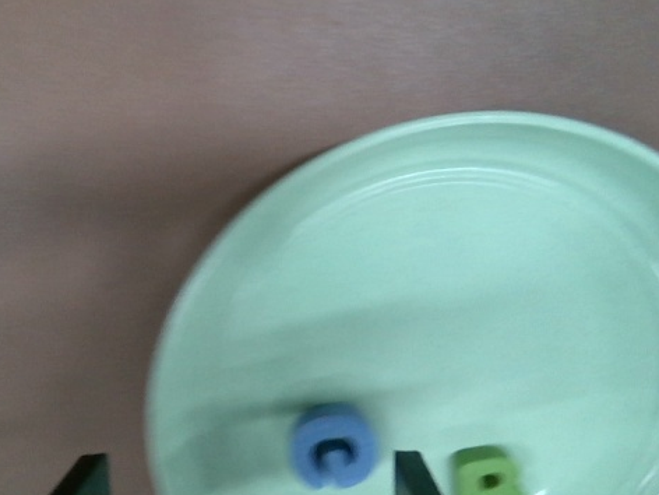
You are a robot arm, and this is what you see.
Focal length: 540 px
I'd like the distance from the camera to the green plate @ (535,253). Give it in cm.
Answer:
18.4
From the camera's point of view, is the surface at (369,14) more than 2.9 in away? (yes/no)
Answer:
Yes
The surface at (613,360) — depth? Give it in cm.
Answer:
19.5
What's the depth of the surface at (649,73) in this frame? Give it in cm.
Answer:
17.7
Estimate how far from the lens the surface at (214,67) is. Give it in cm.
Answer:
16.6
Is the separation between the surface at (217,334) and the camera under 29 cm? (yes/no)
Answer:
Yes
